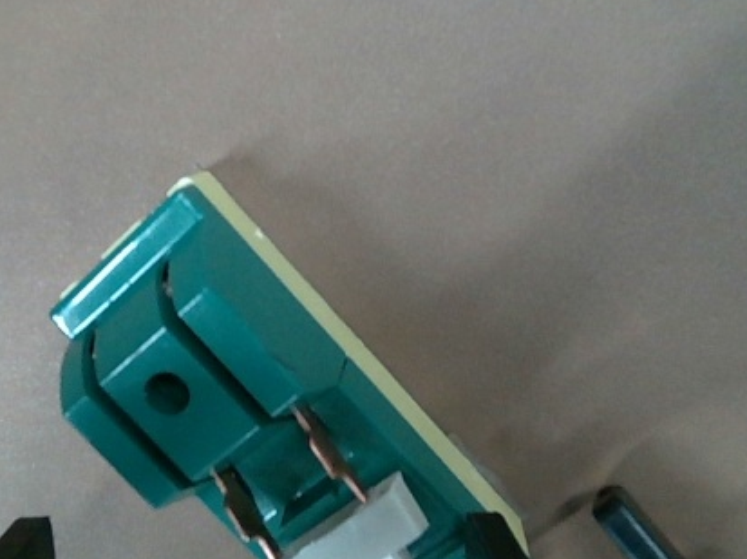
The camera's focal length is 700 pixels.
Prompt: What is the Euclidean distance from the gripper fingertips to the switch at x=250, y=378?
1. 1.7 cm 2. 3.1 cm 3. 5.5 cm 4. 1.0 cm
Response: 3. 5.5 cm

